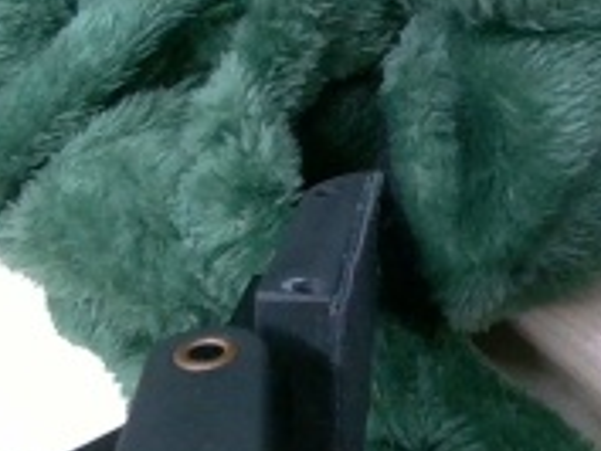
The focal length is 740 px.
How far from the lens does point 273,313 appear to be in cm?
7.1

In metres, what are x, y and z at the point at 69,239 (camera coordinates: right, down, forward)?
(-0.038, 0.002, 0.134)

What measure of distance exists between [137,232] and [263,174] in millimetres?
31

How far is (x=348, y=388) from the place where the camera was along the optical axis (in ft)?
0.24

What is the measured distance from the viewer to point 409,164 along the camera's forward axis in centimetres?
9.6

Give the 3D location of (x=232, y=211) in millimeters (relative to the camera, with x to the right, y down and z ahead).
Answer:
(-9, -2, 105)

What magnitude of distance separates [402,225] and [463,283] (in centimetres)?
1.1

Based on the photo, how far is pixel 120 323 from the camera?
0.414 ft

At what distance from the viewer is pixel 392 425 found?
0.09 meters

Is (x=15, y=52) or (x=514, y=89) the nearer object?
(x=514, y=89)

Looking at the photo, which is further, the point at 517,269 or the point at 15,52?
the point at 15,52

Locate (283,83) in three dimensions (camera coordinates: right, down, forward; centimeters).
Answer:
(-0.2, -2.3, 11.9)

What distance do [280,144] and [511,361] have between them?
59mm

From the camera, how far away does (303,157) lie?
0.12 metres

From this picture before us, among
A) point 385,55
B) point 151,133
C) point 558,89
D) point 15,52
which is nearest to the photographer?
point 558,89

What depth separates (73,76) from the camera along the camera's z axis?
0.14 m

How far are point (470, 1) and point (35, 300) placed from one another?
0.388 feet

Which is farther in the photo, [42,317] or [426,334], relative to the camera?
[42,317]

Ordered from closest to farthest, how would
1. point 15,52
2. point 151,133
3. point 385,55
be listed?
1. point 385,55
2. point 151,133
3. point 15,52

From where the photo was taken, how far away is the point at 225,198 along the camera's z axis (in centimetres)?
11.0

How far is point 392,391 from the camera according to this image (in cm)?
8.9

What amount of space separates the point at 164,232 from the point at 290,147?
0.097ft
